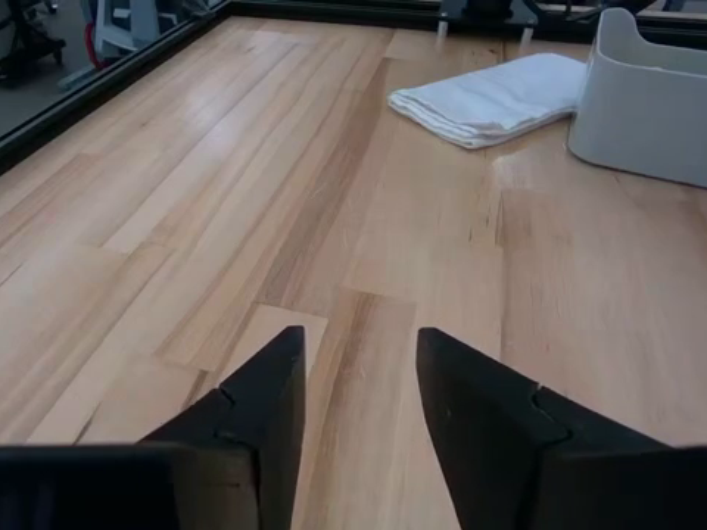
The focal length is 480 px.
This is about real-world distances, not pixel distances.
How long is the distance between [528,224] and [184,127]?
310mm

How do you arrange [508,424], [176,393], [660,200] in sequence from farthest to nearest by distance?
1. [660,200]
2. [176,393]
3. [508,424]

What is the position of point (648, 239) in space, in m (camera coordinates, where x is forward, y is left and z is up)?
(0.333, -0.198, 0.017)

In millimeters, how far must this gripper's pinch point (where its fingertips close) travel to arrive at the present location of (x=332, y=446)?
119

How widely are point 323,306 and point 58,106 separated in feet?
1.14

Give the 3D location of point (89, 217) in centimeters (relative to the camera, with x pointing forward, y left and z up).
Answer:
(32.7, 19.0, 3.4)

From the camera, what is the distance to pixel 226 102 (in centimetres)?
47.5

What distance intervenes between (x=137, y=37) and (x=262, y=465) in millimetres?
1891

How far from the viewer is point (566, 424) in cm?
6.5

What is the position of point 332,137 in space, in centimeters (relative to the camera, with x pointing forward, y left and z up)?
(42.4, 2.0, 11.3)

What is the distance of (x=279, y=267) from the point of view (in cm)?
29.7

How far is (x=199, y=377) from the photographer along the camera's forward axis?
23.4 cm

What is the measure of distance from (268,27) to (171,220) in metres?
0.45

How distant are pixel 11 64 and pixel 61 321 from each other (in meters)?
3.17

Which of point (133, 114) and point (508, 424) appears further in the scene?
point (133, 114)

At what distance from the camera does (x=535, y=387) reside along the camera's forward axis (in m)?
0.08

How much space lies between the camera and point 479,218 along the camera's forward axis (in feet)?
1.12

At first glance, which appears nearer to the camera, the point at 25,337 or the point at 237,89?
the point at 25,337

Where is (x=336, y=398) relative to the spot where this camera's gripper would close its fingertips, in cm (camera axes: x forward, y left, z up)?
(12.0, 1.0, -4.4)

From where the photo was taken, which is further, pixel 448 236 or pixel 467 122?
pixel 467 122

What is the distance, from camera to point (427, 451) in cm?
21.3

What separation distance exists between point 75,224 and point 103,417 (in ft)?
0.55

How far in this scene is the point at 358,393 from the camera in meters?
0.23

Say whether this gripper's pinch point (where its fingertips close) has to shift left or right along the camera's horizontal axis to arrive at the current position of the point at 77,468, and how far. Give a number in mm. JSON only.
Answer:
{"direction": "left", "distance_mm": 22}

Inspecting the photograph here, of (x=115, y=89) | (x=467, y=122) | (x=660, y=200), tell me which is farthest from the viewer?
(x=115, y=89)

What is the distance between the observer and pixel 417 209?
1.141ft

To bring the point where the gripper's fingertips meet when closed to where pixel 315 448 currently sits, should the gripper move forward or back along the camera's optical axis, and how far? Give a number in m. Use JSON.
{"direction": "forward", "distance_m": 0.101}
